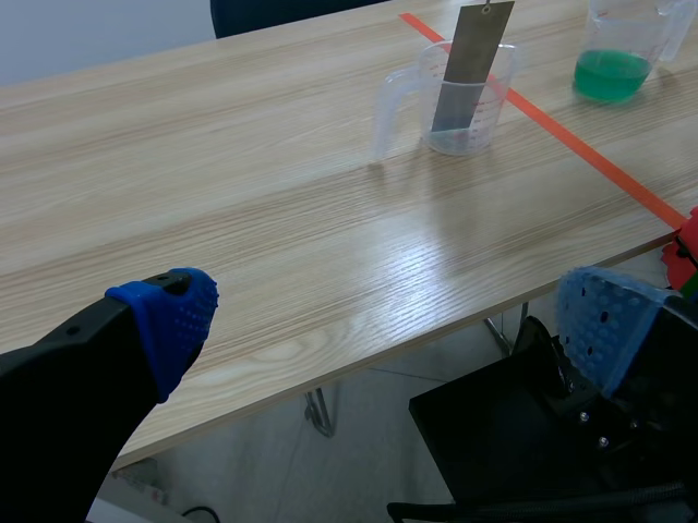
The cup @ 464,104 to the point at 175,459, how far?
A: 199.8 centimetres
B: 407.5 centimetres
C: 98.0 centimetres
C

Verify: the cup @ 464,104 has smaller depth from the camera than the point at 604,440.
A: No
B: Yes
B

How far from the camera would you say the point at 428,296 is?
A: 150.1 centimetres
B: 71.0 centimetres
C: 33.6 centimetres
C

